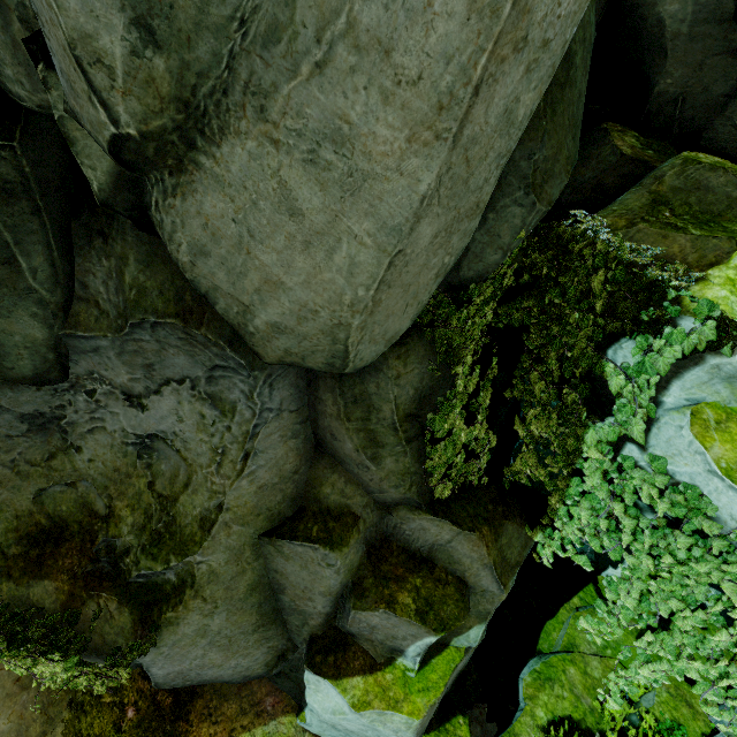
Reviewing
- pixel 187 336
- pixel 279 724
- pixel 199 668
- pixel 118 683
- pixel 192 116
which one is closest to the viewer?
pixel 192 116

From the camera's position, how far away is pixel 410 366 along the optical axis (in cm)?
467

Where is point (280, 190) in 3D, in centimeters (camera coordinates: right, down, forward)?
(-62, -125, 259)

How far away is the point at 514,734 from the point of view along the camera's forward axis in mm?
7398

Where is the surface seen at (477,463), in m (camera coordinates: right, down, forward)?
(1.62, 1.42, 5.50)

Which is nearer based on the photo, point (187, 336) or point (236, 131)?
point (236, 131)

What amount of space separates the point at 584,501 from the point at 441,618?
8.24 feet

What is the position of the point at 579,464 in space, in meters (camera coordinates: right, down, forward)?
(2.74, 1.24, 4.77)

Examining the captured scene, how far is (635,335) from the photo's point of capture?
407cm

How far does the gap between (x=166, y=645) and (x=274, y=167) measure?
6017 millimetres

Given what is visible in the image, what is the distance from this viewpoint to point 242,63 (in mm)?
2182

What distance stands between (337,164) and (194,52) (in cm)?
95

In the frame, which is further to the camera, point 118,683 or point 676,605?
point 118,683

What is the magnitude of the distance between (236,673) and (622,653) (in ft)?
18.1

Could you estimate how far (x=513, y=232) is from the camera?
13.5 feet

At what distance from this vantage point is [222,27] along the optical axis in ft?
6.65

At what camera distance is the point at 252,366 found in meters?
4.12

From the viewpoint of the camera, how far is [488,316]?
5219 millimetres

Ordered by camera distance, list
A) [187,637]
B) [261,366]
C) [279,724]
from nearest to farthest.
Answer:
[261,366], [187,637], [279,724]

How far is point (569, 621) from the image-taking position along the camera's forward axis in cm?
957

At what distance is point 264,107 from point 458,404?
12.6ft

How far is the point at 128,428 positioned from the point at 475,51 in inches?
202

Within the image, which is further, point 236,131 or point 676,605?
point 676,605
